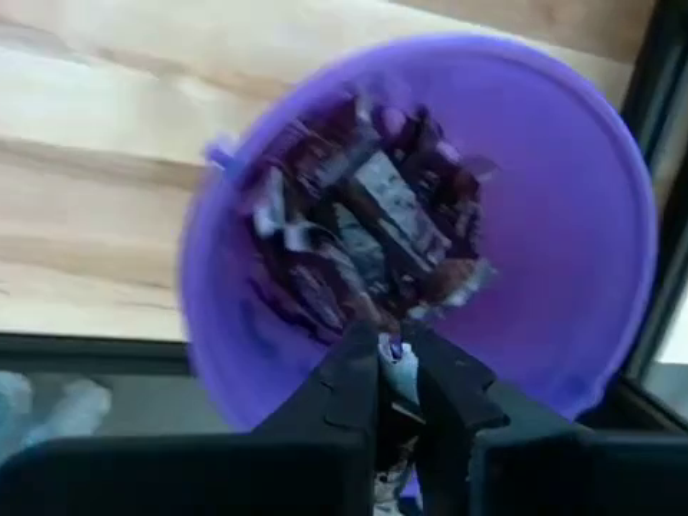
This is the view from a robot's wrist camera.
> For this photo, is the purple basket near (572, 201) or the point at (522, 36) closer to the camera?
The purple basket near (572, 201).
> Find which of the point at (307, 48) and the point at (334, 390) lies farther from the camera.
The point at (307, 48).
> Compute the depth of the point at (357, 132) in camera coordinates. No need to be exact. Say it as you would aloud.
Nineteen centimetres.
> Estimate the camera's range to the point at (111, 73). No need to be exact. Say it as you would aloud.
Twenty centimetres.
